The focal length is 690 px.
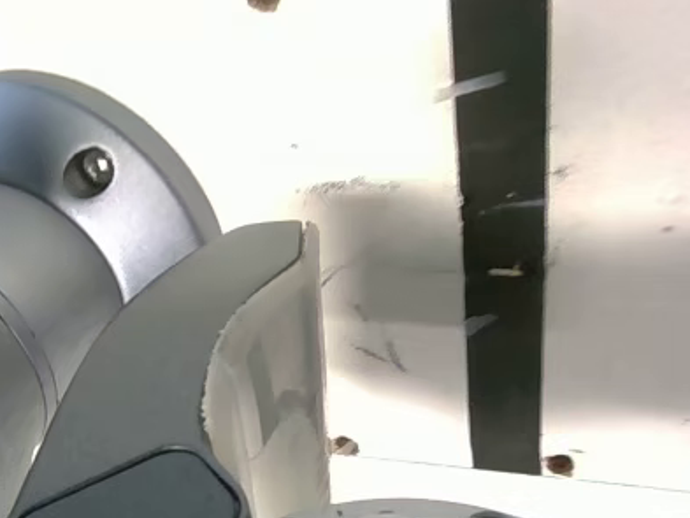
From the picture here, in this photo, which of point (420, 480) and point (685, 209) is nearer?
point (685, 209)

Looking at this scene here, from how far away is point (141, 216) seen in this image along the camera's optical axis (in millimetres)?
176

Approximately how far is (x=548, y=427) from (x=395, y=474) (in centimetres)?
5.3

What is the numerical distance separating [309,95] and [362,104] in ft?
0.042

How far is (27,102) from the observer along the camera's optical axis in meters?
0.171

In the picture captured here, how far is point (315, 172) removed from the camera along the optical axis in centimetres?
17.5

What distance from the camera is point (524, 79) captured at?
0.153 m

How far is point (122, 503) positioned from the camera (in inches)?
2.64

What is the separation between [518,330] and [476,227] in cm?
3.2

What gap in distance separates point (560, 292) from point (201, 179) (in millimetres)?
98

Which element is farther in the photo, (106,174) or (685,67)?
(106,174)

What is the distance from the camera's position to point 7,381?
0.139 metres

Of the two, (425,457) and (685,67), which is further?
(425,457)

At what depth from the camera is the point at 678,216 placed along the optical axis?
159 mm

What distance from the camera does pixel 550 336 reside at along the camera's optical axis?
18.2cm

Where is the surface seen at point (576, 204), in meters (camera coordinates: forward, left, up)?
(0.163, -0.054, 0.013)

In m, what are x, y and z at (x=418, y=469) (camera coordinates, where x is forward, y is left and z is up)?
(0.216, -0.023, -0.067)

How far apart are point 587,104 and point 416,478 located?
12.7cm

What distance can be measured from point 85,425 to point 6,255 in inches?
3.69

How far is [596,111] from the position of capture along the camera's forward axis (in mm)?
153

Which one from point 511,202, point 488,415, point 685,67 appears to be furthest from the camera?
point 488,415

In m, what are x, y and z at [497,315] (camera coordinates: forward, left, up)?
(0.183, -0.040, -0.015)

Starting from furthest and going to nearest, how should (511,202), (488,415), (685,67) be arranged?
1. (488,415)
2. (511,202)
3. (685,67)
